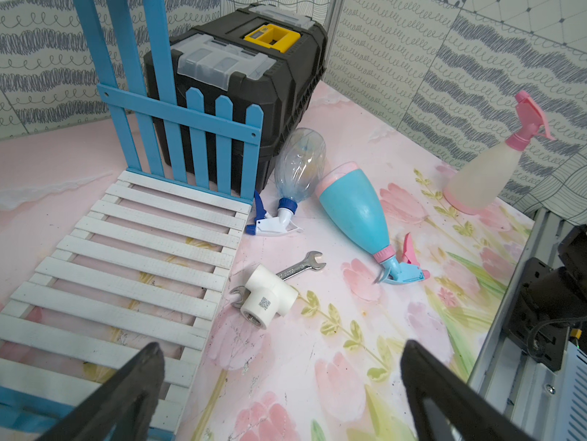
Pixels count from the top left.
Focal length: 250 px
**Question:** From where the camera sits, does the spot at (183, 105) lie nearer than the cream spray bottle at (480, 179)?
**Answer:** yes

**Question:** does the spot at (306, 279) sit closer to the lens than the spot at (475, 233) does
**Answer:** yes

**Question:** Distance from the cream spray bottle at (480, 179) to the spot at (397, 264) in m?
**Answer:** A straight line from the spot at (397, 264) to the cream spray bottle at (480, 179) would be 0.271 m long.

**Question:** What is the depth value of the spot at (287, 387) in m?
**Answer:** The z-distance from the camera to the spot at (287, 387) is 0.278 m.

